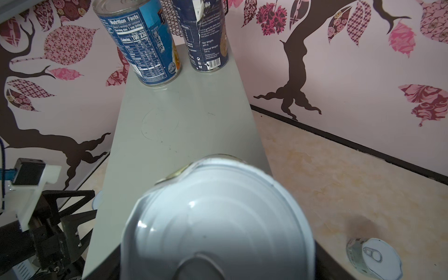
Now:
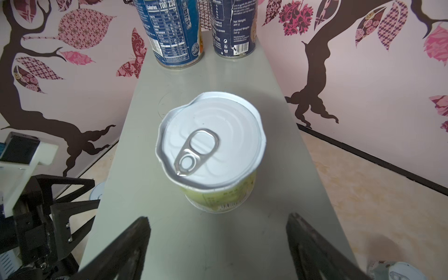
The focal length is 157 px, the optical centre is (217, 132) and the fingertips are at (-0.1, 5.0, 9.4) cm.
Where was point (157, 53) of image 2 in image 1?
[137, 73]
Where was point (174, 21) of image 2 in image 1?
[147, 48]
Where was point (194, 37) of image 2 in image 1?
[169, 57]
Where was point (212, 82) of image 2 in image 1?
[191, 98]
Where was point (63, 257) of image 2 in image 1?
[74, 260]
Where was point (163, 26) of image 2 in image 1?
[138, 53]
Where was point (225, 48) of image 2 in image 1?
[199, 64]
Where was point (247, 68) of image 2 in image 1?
[221, 81]
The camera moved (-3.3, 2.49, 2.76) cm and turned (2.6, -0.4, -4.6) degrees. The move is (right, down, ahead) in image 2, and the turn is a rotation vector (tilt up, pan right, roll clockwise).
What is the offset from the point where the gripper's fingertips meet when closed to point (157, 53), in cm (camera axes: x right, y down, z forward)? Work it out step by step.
Same point in image 1: (137, 73)
Lens distortion: small
With the camera's turn undone = (137, 73) rotated by (-2.6, 0.4, 4.6) degrees = (144, 75)
Disparity in y = 75 − 53 = 22 px
Pixels from centre = 75 − 132 = -57 px
Depth = (focal length × move down − pixels from centre × move ahead) ÷ disparity = (157 × 2.49 − (-57) × 2.76) ÷ 22 = (390.93 − (-157.32)) ÷ 22 = 548.25 ÷ 22 = 24.9 cm
Right of the camera ≈ -9.6 cm
Down from the camera ≈ -11.8 cm
Offset = (right, down, depth) − fingertips = (-9.6, -11.8, 24.9) − (-0.1, 5.0, 9.4) = (-9.5, -16.8, 15.5) cm
Between the fingers? no
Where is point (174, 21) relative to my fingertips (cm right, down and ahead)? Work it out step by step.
Same point in image 1: (147, 48)
Lens distortion: small
With the camera's turn undone = (147, 48) rotated by (-2.6, 0.4, 4.6) degrees = (156, 52)
Disparity in y = 52 − 21 = 31 px
Pixels from centre = 52 − 132 = -80 px
Depth = (focal length × move down − pixels from centre × move ahead) ÷ disparity = (157 × 2.49 − (-80) × 2.76) ÷ 31 = (390.93 − (-220.8)) ÷ 31 = 611.73 ÷ 31 = 19.7 cm
Right of the camera ≈ -5.4 cm
Down from the camera ≈ -13.1 cm
Offset = (right, down, depth) − fingertips = (-5.4, -13.1, 19.7) − (-0.1, 5.0, 9.4) = (-5.3, -18.1, 10.3) cm
Between the fingers? no
